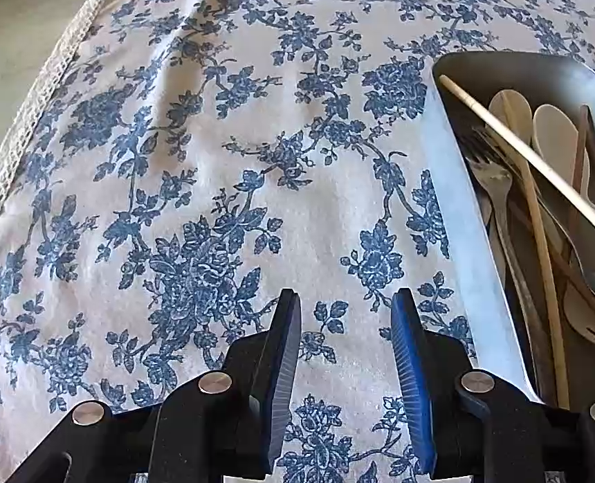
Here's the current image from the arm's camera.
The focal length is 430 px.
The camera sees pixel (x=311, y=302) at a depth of 21.3 cm.
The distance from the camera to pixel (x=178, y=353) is 20.4 cm.
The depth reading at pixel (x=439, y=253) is 21.9 cm.
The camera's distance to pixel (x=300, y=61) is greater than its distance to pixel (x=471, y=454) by 24.3 cm.
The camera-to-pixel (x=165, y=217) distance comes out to 24.5 cm.
